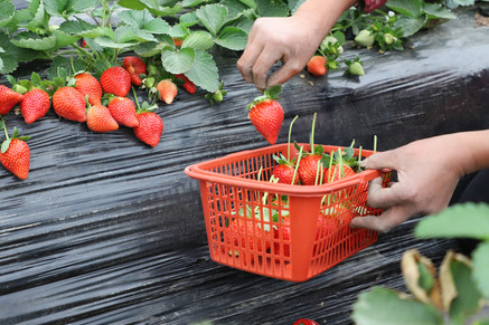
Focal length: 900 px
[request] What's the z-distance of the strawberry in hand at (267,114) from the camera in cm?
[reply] Roughly 105.6cm.
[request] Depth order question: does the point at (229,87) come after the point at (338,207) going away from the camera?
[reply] yes
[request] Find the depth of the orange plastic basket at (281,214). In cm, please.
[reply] Around 93.2cm.
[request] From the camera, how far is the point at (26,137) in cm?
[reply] Around 101.3cm.
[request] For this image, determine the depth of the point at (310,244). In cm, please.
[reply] Maybe 93.0cm.
